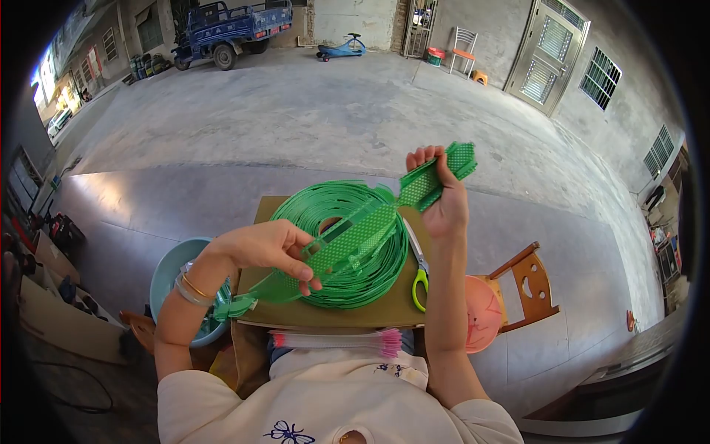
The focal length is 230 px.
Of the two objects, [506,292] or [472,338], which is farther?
[506,292]

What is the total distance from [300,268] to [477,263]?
3.642 ft

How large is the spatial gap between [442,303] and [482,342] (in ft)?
1.471

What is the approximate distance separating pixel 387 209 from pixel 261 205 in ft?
1.464

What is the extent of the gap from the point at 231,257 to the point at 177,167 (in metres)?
1.627

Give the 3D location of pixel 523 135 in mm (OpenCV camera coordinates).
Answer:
(2072, -1039, 1958)

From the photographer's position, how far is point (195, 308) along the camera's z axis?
0.233 meters

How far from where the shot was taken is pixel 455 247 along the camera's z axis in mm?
258

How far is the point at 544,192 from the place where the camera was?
145.5 cm

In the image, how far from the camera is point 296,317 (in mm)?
423

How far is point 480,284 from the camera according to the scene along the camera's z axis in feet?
2.041

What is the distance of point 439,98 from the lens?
2.101 m

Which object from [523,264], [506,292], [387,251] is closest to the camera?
[387,251]

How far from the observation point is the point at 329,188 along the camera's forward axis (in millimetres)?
564

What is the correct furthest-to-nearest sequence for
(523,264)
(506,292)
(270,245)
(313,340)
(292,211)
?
(506,292) → (523,264) → (292,211) → (313,340) → (270,245)

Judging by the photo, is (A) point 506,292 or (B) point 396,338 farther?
(A) point 506,292

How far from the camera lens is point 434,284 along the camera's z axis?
11.42 inches

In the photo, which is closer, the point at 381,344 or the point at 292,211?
the point at 381,344

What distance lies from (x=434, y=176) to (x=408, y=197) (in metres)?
0.050

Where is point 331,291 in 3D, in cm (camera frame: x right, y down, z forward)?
(-3.3, 12.5, 40.5)

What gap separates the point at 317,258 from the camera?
0.264 m

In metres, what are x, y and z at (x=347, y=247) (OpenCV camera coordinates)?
(-0.002, 0.027, 0.259)

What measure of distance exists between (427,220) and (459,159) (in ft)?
0.325
